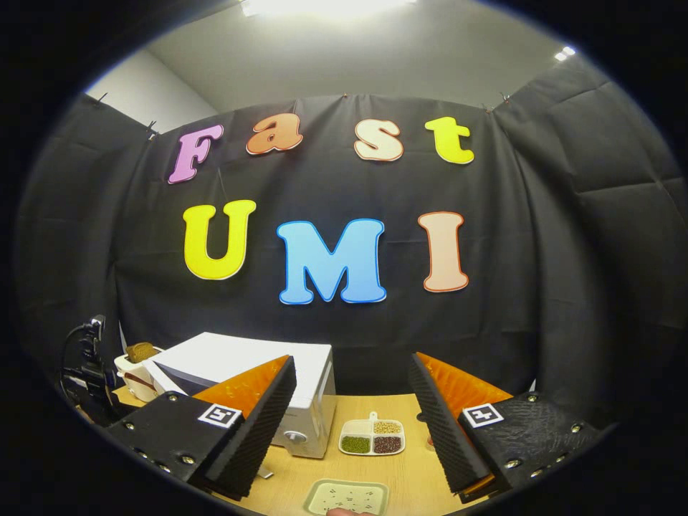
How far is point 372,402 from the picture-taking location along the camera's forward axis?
56.4cm

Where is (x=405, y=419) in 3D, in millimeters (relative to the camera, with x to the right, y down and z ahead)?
(163, 500, 458)

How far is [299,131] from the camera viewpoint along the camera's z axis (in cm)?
74.1

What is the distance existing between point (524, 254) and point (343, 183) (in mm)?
675

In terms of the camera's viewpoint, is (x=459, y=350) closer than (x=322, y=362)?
No

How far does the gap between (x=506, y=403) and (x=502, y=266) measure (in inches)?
29.94

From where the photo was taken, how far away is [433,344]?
68.4 cm

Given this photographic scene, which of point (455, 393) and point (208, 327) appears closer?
point (455, 393)

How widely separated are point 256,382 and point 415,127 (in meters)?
0.984

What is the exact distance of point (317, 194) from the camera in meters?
0.725

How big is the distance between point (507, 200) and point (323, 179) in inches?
26.11

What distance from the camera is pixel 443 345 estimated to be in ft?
2.235

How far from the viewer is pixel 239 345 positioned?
51.8 centimetres

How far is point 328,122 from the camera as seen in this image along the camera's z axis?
75.0 centimetres

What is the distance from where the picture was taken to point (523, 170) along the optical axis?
1.887ft

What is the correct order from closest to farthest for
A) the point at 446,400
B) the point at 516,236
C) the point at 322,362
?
the point at 446,400 → the point at 322,362 → the point at 516,236

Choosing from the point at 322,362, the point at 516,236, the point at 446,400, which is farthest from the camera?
the point at 516,236

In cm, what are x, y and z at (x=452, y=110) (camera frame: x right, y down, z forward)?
(47.7, -76.5, 73.5)

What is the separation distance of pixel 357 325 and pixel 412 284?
0.752ft

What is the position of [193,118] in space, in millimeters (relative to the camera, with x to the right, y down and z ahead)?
(-1371, -1428, 1330)

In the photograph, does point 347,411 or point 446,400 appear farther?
point 347,411

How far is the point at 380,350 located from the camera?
69.1 cm

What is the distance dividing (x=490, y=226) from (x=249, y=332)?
94.0cm
